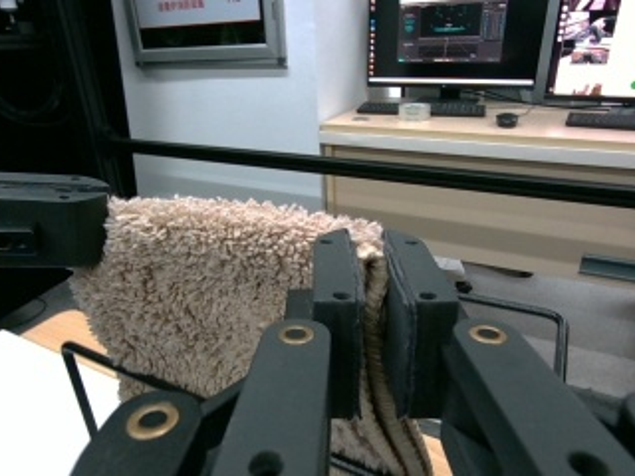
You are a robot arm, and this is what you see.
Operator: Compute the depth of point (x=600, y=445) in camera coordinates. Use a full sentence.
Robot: Point (x=600, y=445) is at a depth of 4.5 cm.
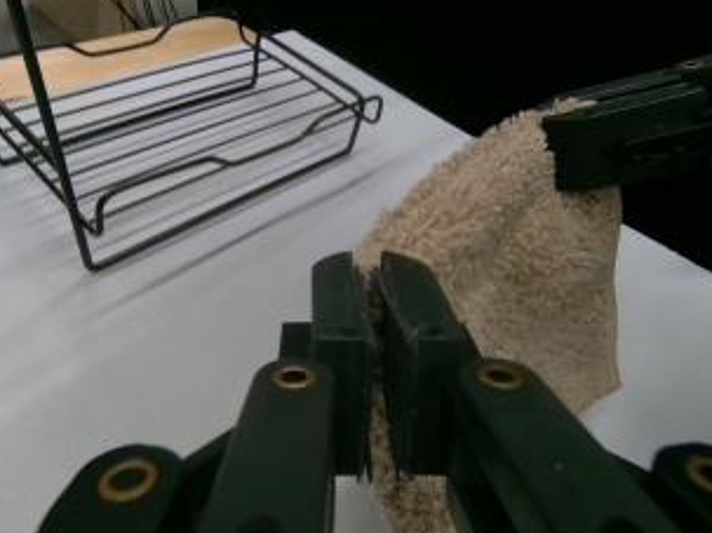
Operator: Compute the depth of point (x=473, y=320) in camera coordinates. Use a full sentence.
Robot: Point (x=473, y=320) is at a depth of 15.5 cm.
